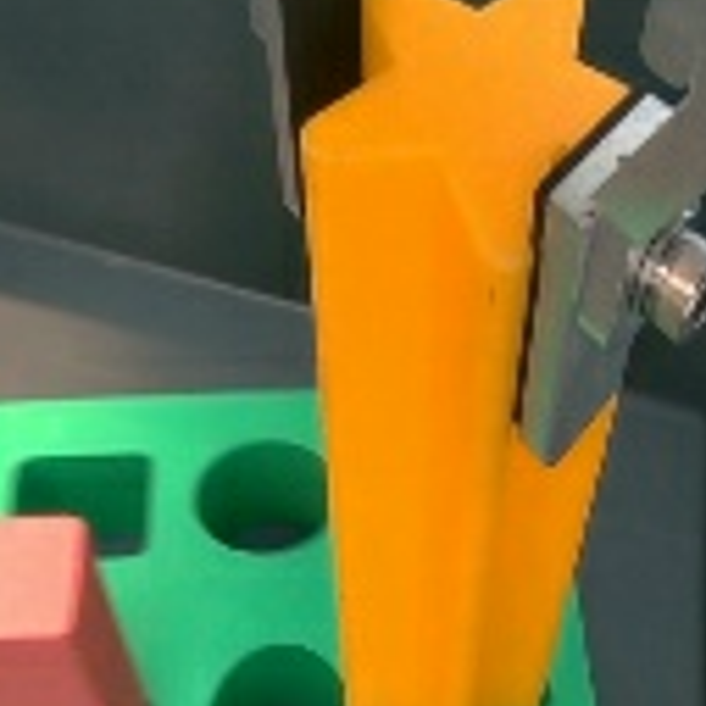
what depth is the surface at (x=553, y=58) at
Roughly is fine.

14 cm

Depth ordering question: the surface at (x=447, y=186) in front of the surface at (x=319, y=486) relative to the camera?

Yes

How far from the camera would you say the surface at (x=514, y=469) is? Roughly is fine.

16 cm

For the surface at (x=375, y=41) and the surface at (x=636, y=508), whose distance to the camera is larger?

The surface at (x=636, y=508)

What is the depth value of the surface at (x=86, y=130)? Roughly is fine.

43 cm

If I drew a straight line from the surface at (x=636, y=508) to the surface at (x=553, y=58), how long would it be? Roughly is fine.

29 cm

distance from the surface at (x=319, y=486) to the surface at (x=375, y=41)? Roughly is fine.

23 cm

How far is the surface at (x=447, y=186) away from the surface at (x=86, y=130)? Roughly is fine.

34 cm

